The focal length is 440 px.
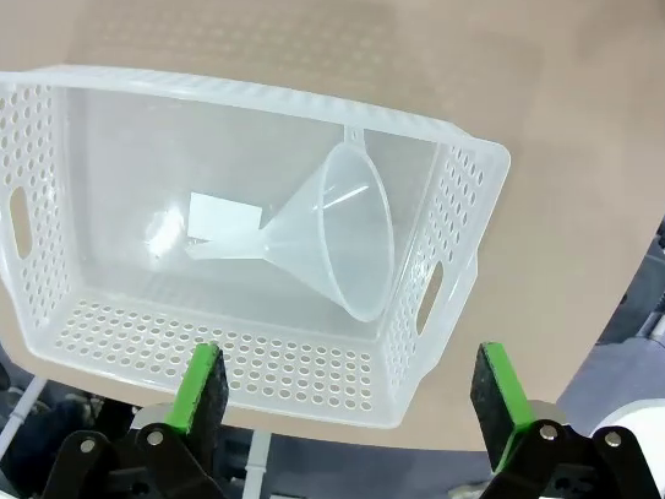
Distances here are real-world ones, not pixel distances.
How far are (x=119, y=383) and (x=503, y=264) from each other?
0.38 metres

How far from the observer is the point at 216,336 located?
332 millimetres

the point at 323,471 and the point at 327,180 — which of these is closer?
the point at 327,180

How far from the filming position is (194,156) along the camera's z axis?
278 millimetres

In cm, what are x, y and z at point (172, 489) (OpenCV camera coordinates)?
(-3.3, 4.9, 7.7)

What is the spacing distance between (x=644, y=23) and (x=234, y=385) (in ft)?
1.26

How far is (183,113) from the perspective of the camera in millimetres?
263

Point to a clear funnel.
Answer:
[343,229]

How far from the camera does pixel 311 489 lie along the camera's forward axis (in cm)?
194.9

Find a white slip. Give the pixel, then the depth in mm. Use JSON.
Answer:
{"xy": [223, 221], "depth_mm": 302}

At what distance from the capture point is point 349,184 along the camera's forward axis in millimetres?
286

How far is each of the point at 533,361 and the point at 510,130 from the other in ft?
0.72

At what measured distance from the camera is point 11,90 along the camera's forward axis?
0.20 m

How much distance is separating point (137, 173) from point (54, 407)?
188.6cm

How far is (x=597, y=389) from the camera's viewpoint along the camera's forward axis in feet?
5.38

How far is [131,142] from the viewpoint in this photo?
0.27 m

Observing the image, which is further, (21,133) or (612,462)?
(21,133)

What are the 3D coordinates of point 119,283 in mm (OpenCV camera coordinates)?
(-175, 29, 335)

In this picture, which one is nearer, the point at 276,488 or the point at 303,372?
the point at 303,372
